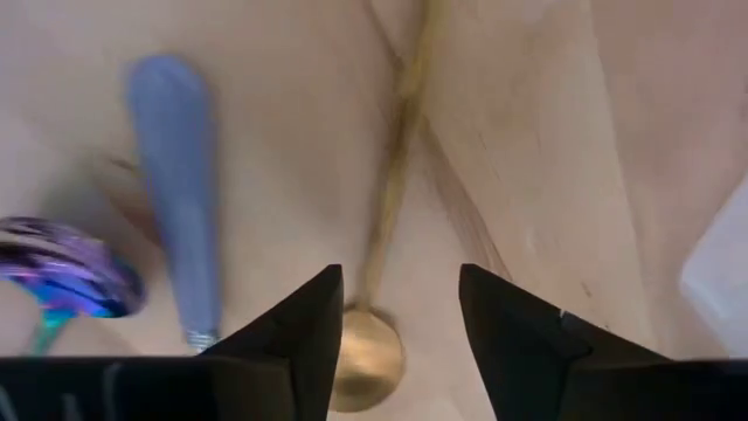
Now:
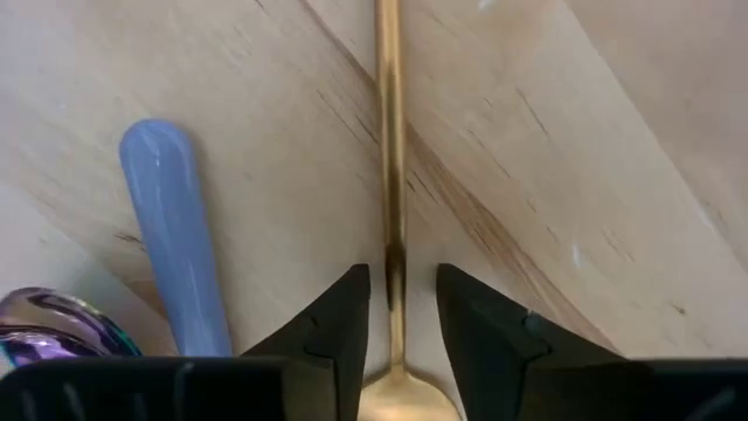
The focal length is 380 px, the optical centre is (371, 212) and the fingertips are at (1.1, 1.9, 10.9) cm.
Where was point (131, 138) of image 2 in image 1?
[141, 73]
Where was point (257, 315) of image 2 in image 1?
[248, 249]
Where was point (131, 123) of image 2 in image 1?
[141, 54]
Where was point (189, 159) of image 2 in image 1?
[203, 106]
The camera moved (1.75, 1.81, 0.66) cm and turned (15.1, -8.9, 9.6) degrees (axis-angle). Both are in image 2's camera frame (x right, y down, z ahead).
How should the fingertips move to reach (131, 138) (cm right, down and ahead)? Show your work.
In image 1: (141, 73)
Lens distortion: small
With the camera's turn undone = (141, 73) rotated by (-15.1, 8.9, -9.6) degrees = (214, 215)
Disparity in x = 214 - 131 = 83 px
Pixels from centre = 214 - 371 = -157 px
Depth = (focal length × move right - pixels from centre × move ahead) / disparity = (380 × 1.75 - (-157) × 0.66) / 83 = (665 - (-103.62)) / 83 = 768.62 / 83 = 9.3 cm
Right of the camera = (x - centre x) × depth / focal length = (131 - 371) × 9.3 / 380 = -5.9 cm
Down from the camera = (y - centre y) × depth / focal length = (138 - 212) × 9.3 / 380 = -1.8 cm
From the fingertips = (right, down, depth) - fingertips = (-5.9, -1.8, 9.3) - (1.1, 1.9, 10.9) = (-7.0, -3.7, -1.6) cm
If I closed now, would that point be between the fingertips? no
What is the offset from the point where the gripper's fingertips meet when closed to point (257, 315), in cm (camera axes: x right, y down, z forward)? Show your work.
In image 1: (248, 249)
Lens distortion: small
With the camera's turn undone = (248, 249) rotated by (-15.1, 8.9, -9.6) degrees = (321, 368)
Disparity in x = 321 - 257 = 64 px
Pixels from centre = 321 - 371 = -50 px
Depth = (focal length × move right - pixels from centre × move ahead) / disparity = (380 × 1.75 - (-50) × 0.66) / 64 = (665 - (-33)) / 64 = 698 / 64 = 10.9 cm
Right of the camera = (x - centre x) × depth / focal length = (257 - 371) × 10.9 / 380 = -3.3 cm
Down from the camera = (y - centre y) × depth / focal length = (315 - 212) × 10.9 / 380 = 3.0 cm
From the fingertips = (right, down, depth) - fingertips = (-3.3, 3.0, 10.9) - (1.1, 1.9, 10.9) = (-4.4, 1.1, 0.0) cm
If I closed now, would that point be between the fingertips? maybe
